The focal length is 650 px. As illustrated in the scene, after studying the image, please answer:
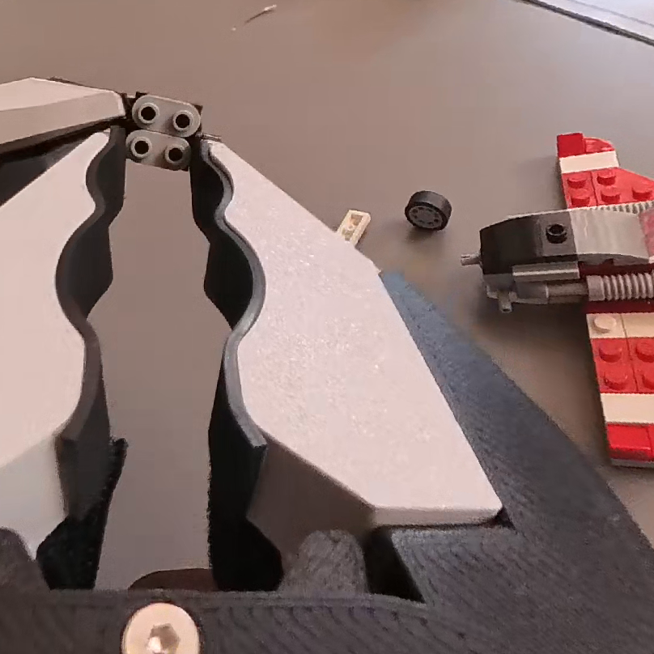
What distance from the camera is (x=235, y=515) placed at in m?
0.198

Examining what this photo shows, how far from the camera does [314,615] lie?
0.195ft

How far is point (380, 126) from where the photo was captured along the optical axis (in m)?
0.282

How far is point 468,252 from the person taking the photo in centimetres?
23.6

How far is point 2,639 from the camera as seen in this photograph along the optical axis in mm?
52

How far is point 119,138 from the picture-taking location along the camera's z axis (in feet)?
0.398

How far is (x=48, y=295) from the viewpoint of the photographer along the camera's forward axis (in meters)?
0.083

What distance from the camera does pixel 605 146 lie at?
0.787 feet
